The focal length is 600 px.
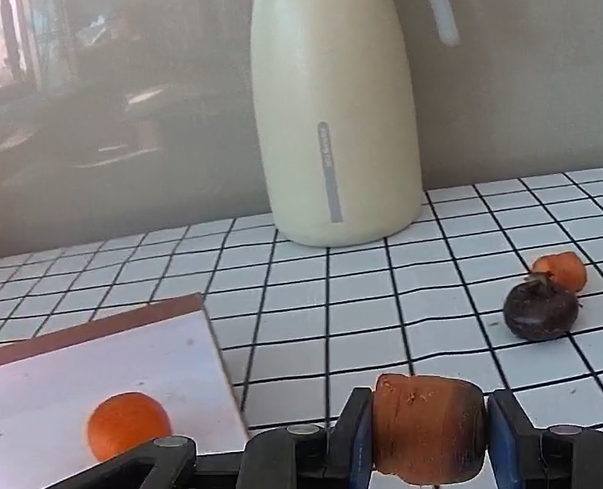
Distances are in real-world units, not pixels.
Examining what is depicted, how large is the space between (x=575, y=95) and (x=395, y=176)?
239 millimetres

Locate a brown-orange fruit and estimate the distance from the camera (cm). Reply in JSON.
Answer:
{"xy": [427, 441], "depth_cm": 13.0}

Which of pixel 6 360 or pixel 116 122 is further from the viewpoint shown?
pixel 116 122

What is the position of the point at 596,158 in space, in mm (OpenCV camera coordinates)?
(310, -95, 582)

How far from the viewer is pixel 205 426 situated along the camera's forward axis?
12.12 inches

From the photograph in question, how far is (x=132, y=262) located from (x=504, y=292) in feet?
1.106

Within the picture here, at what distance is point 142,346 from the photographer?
353 mm

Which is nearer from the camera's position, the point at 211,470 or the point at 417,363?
the point at 211,470

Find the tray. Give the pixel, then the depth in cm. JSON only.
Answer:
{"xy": [30, 388], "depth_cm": 34.0}

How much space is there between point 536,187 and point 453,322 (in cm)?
24.4

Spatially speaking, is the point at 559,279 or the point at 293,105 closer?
the point at 559,279

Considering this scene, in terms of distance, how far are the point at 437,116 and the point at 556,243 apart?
0.679 ft

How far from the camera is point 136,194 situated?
636 millimetres

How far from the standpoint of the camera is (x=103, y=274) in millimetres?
533

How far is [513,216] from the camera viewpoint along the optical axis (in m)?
0.493

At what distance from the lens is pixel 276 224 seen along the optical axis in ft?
1.730

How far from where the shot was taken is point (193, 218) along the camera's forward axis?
25.24 inches

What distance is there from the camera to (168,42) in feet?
1.889

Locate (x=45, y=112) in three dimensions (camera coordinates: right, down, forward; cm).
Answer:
(-28.6, -14.2, 61.0)
